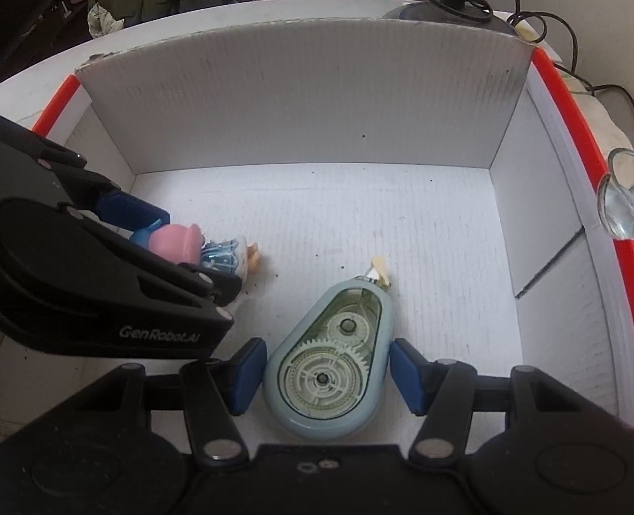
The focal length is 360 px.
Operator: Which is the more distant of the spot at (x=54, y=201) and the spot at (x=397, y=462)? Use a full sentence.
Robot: Between the spot at (x=54, y=201) and the spot at (x=397, y=462), the object deeper in the scene is the spot at (x=54, y=201).
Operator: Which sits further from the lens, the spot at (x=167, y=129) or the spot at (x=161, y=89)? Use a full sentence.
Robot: Ranking the spot at (x=161, y=89) and the spot at (x=167, y=129) by depth, the farther comes out as the spot at (x=167, y=129).
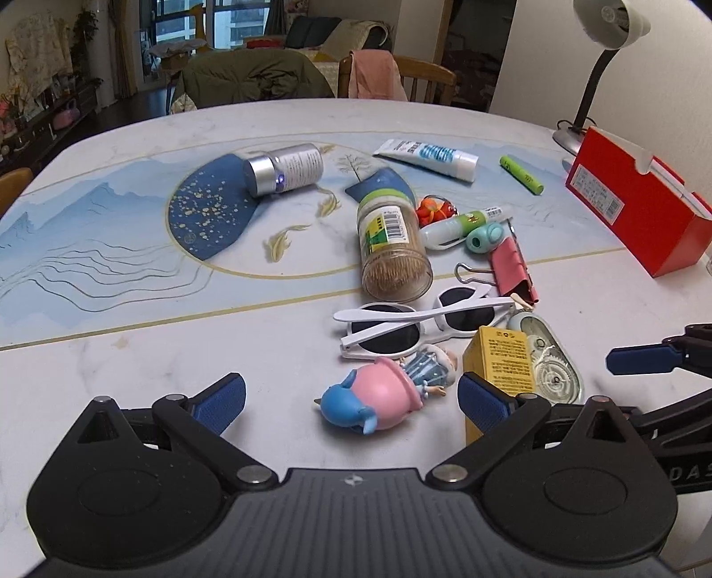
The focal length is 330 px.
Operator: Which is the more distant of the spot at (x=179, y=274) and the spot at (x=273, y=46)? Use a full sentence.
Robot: Between the spot at (x=179, y=274) and the spot at (x=273, y=46), the object deeper in the scene is the spot at (x=273, y=46).
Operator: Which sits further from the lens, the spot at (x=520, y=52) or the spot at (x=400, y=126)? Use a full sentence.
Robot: Ranking the spot at (x=400, y=126) and the spot at (x=520, y=52) by depth, the farther comes out as the spot at (x=520, y=52).
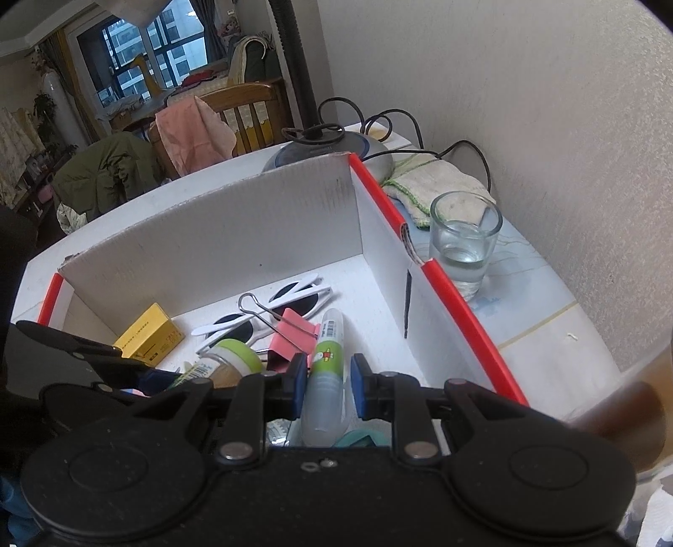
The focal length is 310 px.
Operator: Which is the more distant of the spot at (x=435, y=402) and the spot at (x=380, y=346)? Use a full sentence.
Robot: Between the spot at (x=435, y=402) and the spot at (x=380, y=346), the object deeper in the scene is the spot at (x=380, y=346).
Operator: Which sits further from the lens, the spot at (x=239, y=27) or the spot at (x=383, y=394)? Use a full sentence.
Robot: Ranking the spot at (x=383, y=394) and the spot at (x=239, y=27) by depth, the farther comes out as the spot at (x=239, y=27).
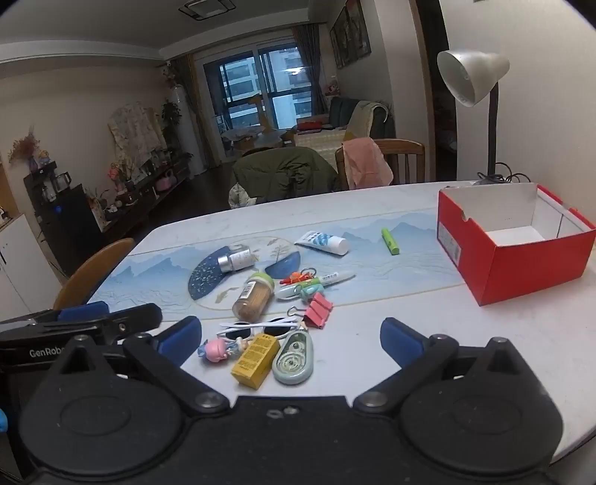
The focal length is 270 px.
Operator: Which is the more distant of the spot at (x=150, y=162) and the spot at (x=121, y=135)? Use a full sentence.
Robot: Between the spot at (x=150, y=162) and the spot at (x=121, y=135), the object deeper in the scene is the spot at (x=150, y=162).
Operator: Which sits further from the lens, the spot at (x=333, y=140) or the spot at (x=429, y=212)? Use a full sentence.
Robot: Ranking the spot at (x=429, y=212) and the spot at (x=333, y=140) by depth, the farther comes out as the spot at (x=333, y=140).
